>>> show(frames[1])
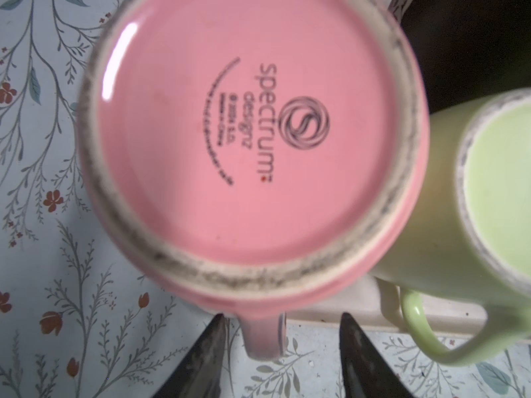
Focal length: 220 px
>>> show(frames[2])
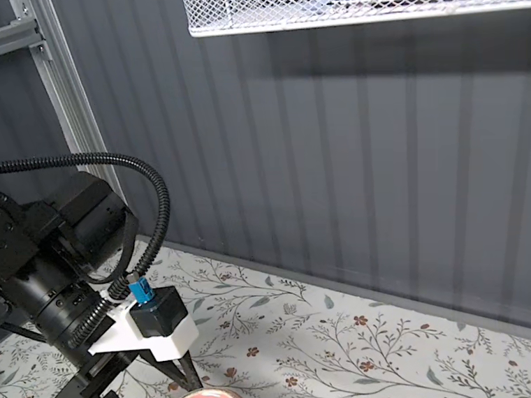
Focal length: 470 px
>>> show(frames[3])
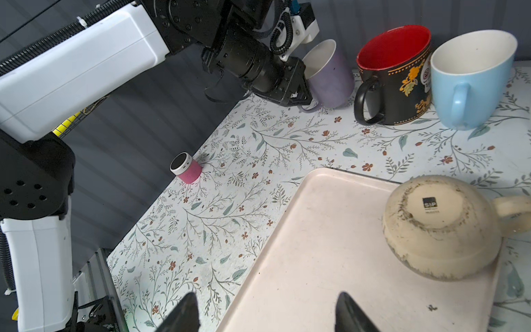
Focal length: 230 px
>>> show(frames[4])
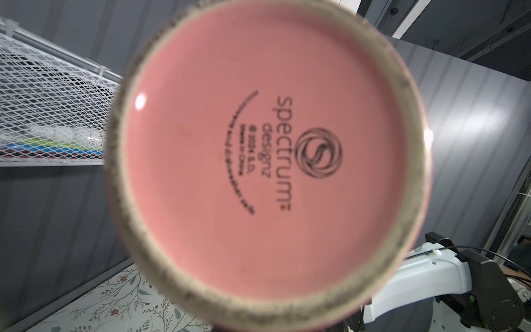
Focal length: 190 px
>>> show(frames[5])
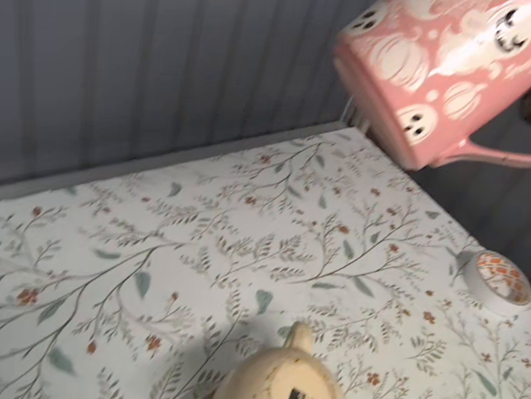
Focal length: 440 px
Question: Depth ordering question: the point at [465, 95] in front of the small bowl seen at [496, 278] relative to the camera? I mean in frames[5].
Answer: Yes.

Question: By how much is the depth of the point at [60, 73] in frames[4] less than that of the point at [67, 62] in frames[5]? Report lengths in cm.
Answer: 19.2 centimeters.

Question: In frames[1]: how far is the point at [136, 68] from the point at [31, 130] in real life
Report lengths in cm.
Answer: ~19.5 centimeters.

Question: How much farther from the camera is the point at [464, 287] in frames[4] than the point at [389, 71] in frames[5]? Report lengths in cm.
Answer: 7.4 centimeters.

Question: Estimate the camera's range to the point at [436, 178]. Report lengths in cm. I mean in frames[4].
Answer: ~61.1 centimeters.

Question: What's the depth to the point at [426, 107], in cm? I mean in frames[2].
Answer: ~51.6 centimeters.

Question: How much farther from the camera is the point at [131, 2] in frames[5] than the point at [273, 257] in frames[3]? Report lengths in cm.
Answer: 8.1 centimeters.

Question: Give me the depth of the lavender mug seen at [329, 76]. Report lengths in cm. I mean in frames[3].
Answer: ~40.4 centimeters.

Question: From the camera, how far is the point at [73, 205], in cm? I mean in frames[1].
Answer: ~17.6 centimeters.

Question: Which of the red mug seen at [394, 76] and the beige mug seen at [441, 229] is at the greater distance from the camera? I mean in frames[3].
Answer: The red mug.

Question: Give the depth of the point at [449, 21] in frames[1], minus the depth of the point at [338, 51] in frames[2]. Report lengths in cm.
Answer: -45.9 centimeters.

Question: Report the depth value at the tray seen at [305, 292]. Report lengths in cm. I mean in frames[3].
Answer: ~31.1 centimeters.

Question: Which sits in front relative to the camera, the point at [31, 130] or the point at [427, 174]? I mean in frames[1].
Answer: The point at [427, 174].

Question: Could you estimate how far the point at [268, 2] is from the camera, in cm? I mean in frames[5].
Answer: ~55.1 centimeters.

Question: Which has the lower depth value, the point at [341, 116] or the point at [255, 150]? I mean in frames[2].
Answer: The point at [341, 116].

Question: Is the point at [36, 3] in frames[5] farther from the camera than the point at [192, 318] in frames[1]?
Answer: Yes.

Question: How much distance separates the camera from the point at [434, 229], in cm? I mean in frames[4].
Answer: ~61.7 centimeters.

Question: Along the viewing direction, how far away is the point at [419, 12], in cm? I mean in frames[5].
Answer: ~21.1 centimeters.

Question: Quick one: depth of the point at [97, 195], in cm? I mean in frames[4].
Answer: ~40.8 centimeters.

